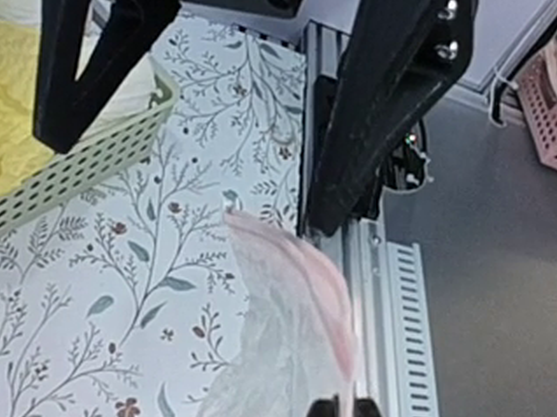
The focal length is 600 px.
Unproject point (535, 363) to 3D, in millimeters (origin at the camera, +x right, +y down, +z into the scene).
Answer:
(257, 166, 562)

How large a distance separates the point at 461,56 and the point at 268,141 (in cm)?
45.6

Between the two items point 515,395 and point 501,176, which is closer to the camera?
point 515,395

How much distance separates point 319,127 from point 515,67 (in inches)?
13.80

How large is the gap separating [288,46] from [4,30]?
471mm

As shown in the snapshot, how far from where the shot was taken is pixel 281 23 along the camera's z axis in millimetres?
755

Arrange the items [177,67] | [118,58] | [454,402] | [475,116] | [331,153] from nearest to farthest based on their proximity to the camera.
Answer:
[331,153]
[118,58]
[454,402]
[177,67]
[475,116]

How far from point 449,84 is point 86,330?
0.348 metres

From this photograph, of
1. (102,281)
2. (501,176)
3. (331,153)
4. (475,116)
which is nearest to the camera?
(331,153)

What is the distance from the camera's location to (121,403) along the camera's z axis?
0.406 metres

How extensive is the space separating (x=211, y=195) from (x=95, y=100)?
1.186 ft

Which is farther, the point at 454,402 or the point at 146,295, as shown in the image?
the point at 454,402

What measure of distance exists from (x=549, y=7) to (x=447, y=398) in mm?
536

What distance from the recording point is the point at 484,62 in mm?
806

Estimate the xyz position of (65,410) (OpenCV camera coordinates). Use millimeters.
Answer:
(-149, 143, 387)

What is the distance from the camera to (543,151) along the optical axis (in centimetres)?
77.1

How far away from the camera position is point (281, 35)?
0.765 meters

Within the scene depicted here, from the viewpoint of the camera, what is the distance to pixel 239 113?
2.047 ft

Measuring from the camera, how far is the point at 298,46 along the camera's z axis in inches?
30.53

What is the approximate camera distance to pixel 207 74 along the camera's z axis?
25.17 inches

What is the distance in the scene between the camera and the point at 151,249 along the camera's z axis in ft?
1.605

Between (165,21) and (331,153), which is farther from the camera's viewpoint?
(165,21)

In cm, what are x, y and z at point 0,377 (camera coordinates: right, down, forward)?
(-19.4, 12.2, 38.1)
